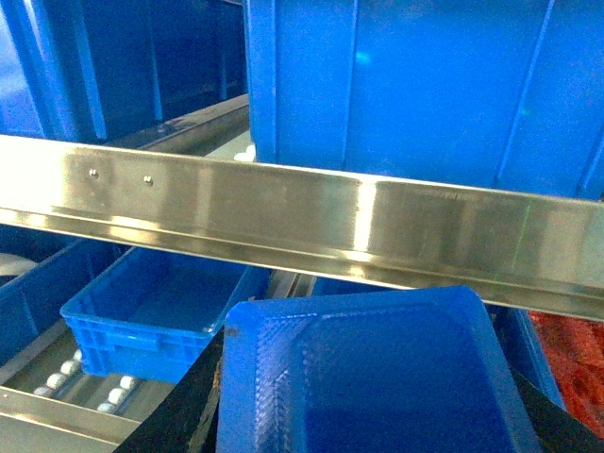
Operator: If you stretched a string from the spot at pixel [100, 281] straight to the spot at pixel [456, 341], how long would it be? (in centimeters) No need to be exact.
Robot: Approx. 89 centimeters
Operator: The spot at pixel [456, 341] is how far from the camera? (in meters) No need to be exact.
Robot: Approx. 0.07 meters
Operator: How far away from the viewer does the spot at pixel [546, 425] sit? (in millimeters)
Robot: Approx. 61 millimeters
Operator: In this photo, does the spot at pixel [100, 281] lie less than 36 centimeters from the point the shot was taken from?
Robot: Nope
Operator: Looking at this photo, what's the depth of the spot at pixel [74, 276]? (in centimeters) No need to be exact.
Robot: Approx. 93 centimeters
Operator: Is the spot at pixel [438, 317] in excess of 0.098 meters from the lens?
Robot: Nope
